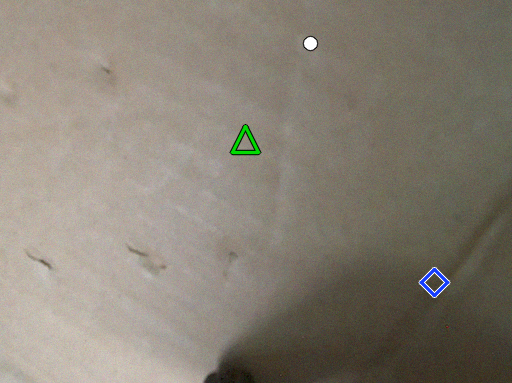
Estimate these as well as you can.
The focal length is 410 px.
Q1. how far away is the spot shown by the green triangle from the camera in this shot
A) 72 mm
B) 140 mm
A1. A) 72 mm

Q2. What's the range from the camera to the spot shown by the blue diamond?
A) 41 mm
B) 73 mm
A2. B) 73 mm

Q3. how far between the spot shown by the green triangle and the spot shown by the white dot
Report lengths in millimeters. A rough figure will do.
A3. 19 mm

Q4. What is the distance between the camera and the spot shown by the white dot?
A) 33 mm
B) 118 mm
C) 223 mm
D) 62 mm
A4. D) 62 mm

